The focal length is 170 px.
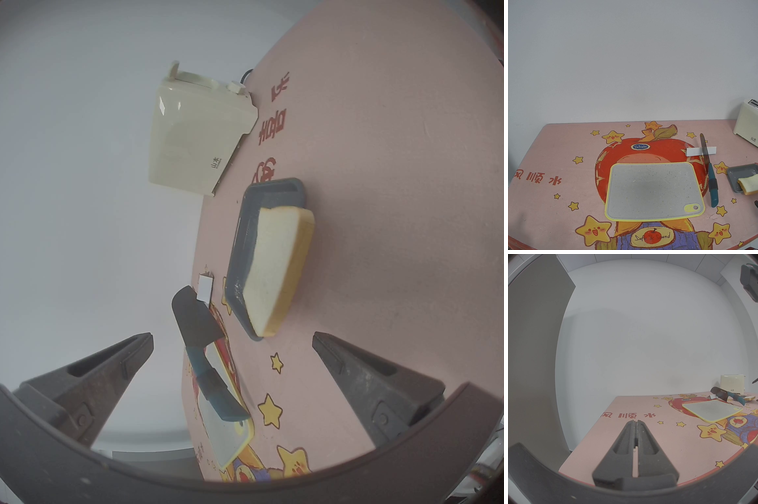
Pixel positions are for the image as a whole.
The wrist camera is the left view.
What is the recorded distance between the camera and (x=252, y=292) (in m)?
0.156

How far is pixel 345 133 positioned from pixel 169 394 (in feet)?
3.324

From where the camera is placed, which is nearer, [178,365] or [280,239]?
[280,239]

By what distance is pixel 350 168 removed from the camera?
10.4 centimetres

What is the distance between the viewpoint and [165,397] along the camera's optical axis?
0.595 m

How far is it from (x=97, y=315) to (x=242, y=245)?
0.571 metres

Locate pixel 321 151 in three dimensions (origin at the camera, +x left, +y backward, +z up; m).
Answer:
(-0.060, -0.126, 0.083)

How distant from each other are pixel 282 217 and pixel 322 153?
0.068 meters

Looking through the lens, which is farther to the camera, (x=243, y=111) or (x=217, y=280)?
(x=217, y=280)

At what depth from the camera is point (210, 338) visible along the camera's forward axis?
24.2 cm

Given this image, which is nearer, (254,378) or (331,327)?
(331,327)

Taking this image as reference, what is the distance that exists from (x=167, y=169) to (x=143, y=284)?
366mm

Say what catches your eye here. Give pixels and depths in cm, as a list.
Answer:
- toaster [198,140]: 24.5 cm
- bread [277,262]: 12.4 cm

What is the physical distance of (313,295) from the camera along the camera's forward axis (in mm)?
125

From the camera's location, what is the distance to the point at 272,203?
174mm

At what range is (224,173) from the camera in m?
0.339

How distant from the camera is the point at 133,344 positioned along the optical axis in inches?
2.76

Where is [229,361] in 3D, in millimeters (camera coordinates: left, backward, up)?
(31, -229, -165)
